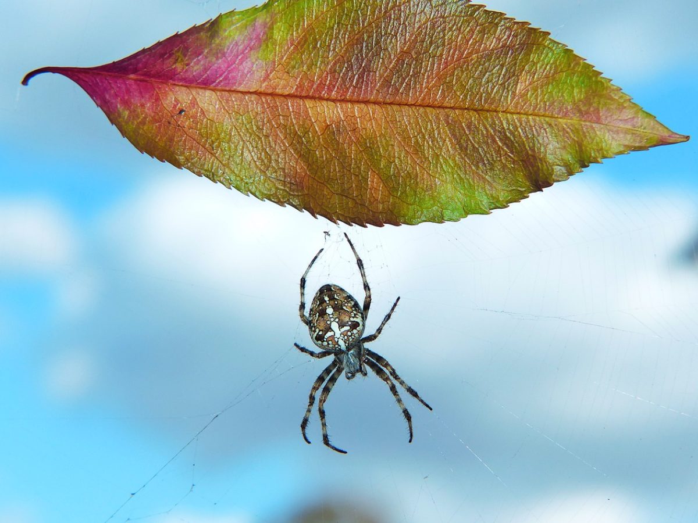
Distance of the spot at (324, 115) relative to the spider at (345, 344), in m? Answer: 0.075 m
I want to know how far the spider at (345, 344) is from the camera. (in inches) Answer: I'd say 5.7 in.
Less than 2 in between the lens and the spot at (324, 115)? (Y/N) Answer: N.
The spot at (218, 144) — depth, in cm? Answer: About 7.5 cm.
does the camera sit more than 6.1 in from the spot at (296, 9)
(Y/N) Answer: N.
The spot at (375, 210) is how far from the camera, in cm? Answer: It's 7.6 cm away.
